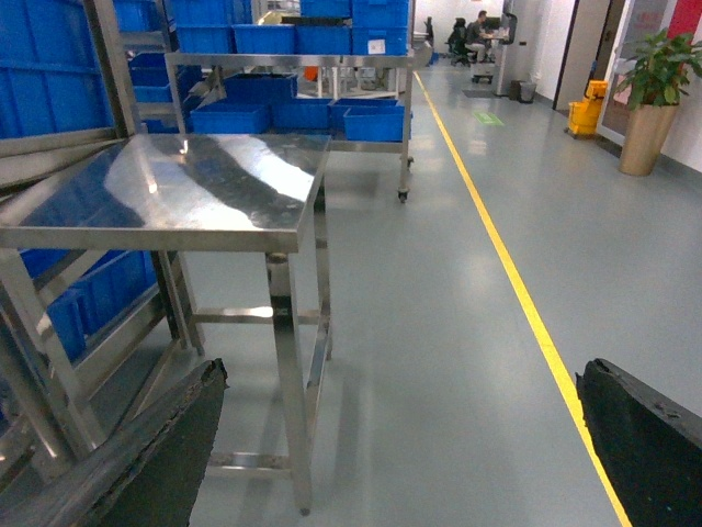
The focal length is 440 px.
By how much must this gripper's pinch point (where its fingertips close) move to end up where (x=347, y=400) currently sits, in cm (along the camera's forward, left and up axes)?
(130.0, 4.3, -38.2)

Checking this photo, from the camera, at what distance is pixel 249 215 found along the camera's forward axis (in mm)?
714

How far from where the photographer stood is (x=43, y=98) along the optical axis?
0.985 metres

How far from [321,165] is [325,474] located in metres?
0.801

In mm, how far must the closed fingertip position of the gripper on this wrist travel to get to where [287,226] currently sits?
590

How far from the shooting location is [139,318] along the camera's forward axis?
1.356 meters

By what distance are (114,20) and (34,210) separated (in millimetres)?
615

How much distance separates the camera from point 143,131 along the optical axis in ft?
4.107

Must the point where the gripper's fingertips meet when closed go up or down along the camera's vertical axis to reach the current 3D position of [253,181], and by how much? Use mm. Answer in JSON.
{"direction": "up", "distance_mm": 203}

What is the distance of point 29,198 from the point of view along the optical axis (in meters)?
0.792

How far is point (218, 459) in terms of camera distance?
0.999m

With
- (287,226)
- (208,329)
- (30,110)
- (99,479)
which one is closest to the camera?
(99,479)

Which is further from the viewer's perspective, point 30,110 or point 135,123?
point 135,123

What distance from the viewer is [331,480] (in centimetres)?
115.7

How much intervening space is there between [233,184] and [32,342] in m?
0.466

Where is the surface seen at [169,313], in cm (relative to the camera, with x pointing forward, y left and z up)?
(148.2, 63.4, -13.6)

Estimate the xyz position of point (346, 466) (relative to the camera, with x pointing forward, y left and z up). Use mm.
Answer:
(1194, 32, -524)

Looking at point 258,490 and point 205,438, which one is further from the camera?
point 258,490

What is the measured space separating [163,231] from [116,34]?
74.4 cm

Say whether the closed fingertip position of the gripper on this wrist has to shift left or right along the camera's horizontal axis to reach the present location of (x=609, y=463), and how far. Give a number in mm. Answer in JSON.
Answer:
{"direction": "right", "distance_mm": 42}

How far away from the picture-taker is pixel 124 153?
1050mm

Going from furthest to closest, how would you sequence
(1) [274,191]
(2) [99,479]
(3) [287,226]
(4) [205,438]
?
(1) [274,191], (3) [287,226], (4) [205,438], (2) [99,479]

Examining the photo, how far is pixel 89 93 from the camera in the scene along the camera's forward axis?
1127 millimetres

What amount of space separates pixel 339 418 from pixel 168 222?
867 millimetres

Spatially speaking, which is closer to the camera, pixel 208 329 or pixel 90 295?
pixel 90 295

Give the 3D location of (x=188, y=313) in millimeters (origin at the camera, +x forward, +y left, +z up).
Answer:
(1469, 566, -135)

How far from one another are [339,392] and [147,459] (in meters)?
1.408
